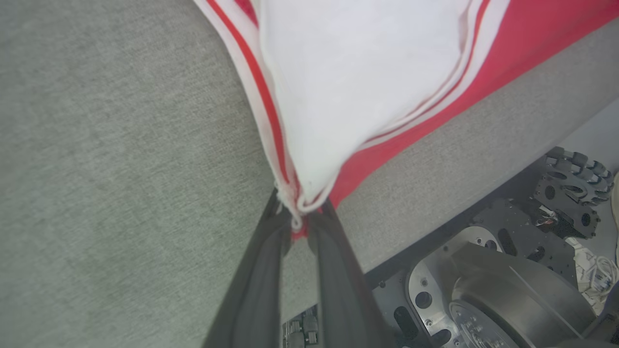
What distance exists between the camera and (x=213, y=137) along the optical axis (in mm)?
119

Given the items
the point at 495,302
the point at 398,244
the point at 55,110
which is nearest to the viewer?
the point at 55,110

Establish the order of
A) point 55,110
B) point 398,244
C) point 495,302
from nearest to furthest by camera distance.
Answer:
point 55,110 → point 398,244 → point 495,302

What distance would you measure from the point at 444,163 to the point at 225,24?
0.483ft

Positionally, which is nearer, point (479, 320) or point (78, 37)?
point (78, 37)

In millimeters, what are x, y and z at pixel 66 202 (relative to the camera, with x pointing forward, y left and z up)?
(108, 118, -18)

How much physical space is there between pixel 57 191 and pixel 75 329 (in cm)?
7.4

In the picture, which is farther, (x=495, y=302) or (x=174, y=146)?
(x=495, y=302)

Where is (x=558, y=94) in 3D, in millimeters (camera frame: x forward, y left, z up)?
(167, -185, 53)

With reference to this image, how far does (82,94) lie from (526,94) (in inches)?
10.41

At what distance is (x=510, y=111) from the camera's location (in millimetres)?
157

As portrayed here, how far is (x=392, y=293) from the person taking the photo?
1.233 feet

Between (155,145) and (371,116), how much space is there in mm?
105

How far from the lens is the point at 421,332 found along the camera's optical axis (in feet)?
1.239

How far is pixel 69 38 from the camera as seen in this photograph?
0.346ft

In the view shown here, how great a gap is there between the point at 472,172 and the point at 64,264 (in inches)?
9.48

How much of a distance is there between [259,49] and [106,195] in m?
0.102

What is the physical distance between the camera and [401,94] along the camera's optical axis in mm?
115

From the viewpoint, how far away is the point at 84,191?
10.9cm

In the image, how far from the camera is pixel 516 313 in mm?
252

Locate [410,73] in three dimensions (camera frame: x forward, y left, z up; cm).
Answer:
(11.7, -5.0, 4.6)

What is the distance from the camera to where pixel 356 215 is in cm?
14.2

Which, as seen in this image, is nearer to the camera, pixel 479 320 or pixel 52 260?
pixel 52 260
